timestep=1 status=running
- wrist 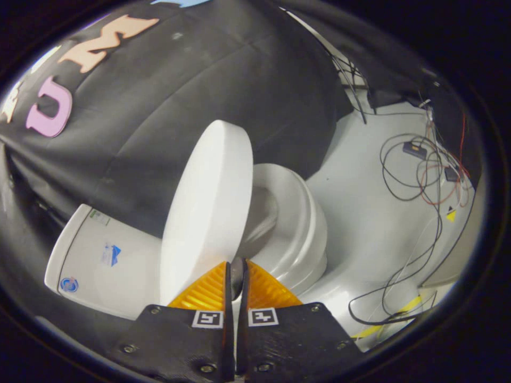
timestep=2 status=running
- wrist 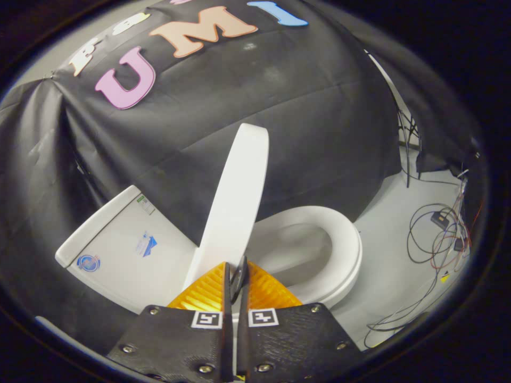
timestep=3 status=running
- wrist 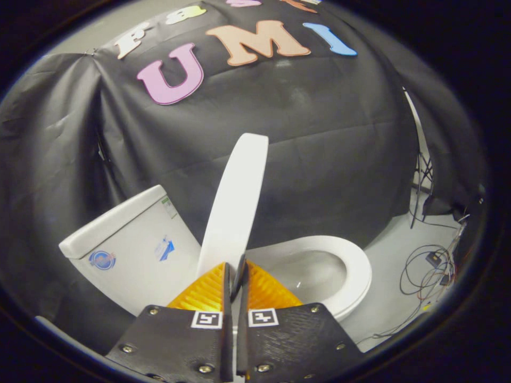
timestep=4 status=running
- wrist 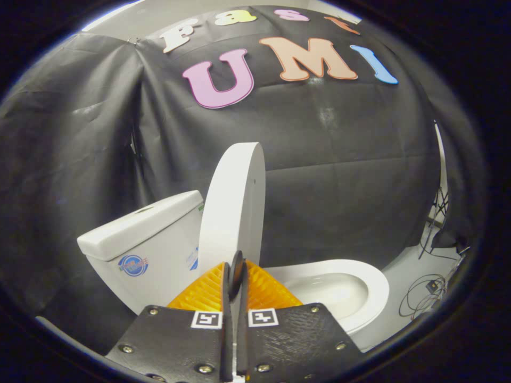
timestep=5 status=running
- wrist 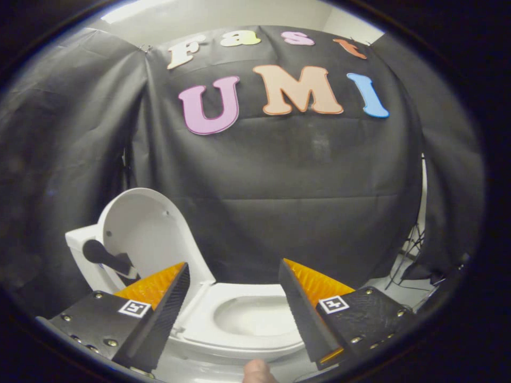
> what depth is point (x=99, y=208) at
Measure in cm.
Around 46.7 cm
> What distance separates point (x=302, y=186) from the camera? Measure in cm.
Around 66.5 cm
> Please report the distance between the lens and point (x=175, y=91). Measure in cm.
Around 73.1 cm
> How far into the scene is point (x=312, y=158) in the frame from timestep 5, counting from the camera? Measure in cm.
Around 65.6 cm
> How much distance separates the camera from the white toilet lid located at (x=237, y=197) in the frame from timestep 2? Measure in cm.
Around 13.3 cm
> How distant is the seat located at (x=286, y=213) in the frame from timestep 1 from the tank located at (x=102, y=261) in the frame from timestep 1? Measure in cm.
Around 43.2 cm
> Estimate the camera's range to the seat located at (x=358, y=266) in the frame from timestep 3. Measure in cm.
Around 30.7 cm
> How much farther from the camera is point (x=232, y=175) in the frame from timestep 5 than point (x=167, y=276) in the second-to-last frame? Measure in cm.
46.9 cm
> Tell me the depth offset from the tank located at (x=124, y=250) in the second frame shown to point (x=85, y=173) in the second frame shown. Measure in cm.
Around 22.7 cm
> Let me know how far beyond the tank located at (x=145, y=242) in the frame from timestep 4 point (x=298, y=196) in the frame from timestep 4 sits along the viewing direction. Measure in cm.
Around 42.4 cm
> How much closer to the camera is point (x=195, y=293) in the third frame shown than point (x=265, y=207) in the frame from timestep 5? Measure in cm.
60.6 cm
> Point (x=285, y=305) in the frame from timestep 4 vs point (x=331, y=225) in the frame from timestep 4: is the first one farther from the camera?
No
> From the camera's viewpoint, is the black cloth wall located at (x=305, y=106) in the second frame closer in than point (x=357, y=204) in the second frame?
Yes
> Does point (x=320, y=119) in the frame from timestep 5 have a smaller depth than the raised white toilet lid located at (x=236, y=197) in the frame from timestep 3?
No
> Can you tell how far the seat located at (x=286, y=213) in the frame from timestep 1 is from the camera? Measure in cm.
Around 29.3 cm
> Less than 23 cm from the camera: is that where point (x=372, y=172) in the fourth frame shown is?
No
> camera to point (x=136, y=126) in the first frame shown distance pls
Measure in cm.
Around 45.6 cm
